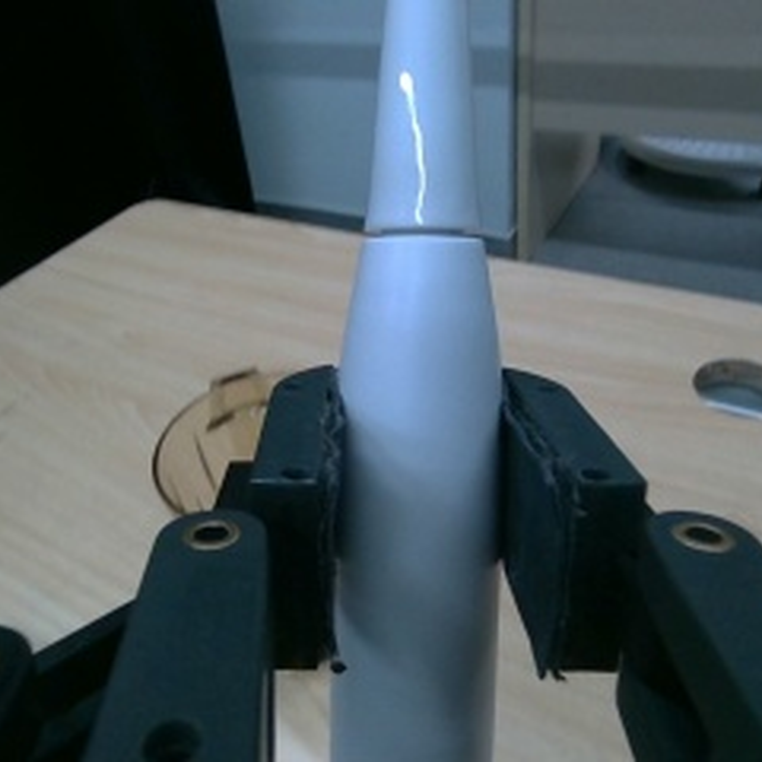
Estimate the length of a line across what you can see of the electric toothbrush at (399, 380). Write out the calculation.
Actual span ≈ 2.2 cm
Edges: (341, 379), (499, 383)
Apparent span = √((499 - 341)² + (383 - 379)²) = 158 px
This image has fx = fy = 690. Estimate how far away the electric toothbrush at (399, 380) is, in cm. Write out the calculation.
Distance from the camera = focal length × actual span / apparent span = 690 × 2.2 / 158 = 9.6 cm
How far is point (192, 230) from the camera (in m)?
0.619
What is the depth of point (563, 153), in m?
1.565
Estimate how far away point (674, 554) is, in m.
0.066
